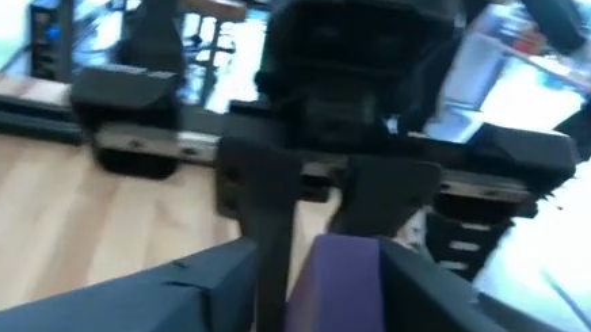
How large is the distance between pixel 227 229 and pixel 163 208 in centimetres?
7.7

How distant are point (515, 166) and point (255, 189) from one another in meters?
0.10

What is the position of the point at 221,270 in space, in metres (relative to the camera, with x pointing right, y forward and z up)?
(-0.014, 0.079, -0.019)

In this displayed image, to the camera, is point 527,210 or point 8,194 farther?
point 8,194

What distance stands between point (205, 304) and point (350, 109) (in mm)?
111

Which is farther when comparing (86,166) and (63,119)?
(63,119)

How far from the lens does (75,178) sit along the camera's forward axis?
0.49m

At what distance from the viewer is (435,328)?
71mm

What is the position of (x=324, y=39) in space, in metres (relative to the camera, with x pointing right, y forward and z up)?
(0.009, 0.149, 0.042)

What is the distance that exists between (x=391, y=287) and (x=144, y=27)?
18.84 inches

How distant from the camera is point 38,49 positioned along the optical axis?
2290 mm

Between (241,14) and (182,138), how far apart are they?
5.327 feet

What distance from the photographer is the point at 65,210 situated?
17.43 inches

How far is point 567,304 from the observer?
2139 millimetres

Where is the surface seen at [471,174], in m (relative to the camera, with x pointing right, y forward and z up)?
(0.070, 0.179, -0.003)

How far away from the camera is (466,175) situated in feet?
0.58

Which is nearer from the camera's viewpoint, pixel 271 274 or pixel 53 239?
pixel 271 274

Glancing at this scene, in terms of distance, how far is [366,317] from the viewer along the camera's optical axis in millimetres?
89

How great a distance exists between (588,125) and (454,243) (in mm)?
284

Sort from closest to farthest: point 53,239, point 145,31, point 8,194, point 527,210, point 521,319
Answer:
point 521,319 → point 527,210 → point 53,239 → point 8,194 → point 145,31

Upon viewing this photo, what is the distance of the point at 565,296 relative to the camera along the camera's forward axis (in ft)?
7.20

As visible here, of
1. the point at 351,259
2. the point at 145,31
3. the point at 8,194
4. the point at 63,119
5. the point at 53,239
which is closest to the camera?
the point at 351,259

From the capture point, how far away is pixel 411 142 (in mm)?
172
